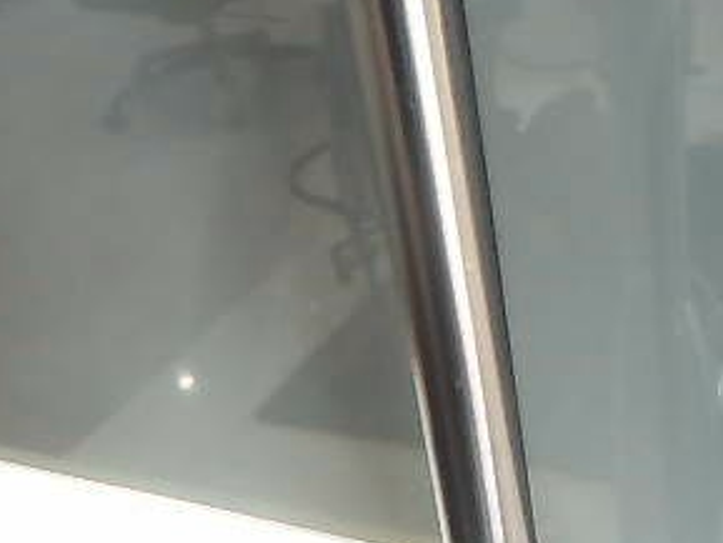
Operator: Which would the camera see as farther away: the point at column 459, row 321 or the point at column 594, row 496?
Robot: The point at column 594, row 496.
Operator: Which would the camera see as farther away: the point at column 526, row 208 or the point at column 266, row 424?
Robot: The point at column 266, row 424.
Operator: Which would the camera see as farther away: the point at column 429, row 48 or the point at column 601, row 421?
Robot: The point at column 601, row 421.
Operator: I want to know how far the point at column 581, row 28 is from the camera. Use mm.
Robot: Around 288 millimetres.
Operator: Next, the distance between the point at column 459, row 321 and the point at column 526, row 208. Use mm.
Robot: Around 78 millimetres.
